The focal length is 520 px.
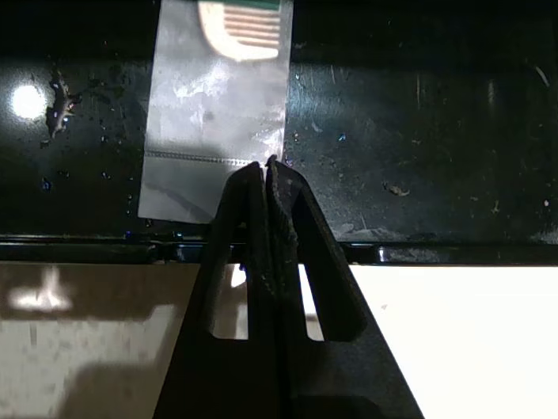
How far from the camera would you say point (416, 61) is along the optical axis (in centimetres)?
18.2

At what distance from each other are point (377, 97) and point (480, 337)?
0.089 meters

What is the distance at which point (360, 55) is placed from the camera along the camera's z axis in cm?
17.8

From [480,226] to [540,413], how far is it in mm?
67

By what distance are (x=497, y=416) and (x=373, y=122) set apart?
10.8 centimetres

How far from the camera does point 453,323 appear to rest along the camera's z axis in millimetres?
183

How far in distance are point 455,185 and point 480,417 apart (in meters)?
0.078

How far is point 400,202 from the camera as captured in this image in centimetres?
17.6

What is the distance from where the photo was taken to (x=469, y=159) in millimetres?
181

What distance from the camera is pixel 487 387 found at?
0.184m

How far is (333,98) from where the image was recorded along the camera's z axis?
0.176 metres

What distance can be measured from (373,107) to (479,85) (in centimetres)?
3.7

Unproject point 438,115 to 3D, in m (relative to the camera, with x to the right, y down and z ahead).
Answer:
(0.054, -0.032, 0.182)

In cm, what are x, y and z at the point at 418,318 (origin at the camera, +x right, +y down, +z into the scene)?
(4.6, 3.7, 17.9)

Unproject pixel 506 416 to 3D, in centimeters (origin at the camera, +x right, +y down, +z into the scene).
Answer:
(7.6, 7.0, 18.4)

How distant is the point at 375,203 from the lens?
174 mm

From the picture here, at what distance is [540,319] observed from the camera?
0.189 meters
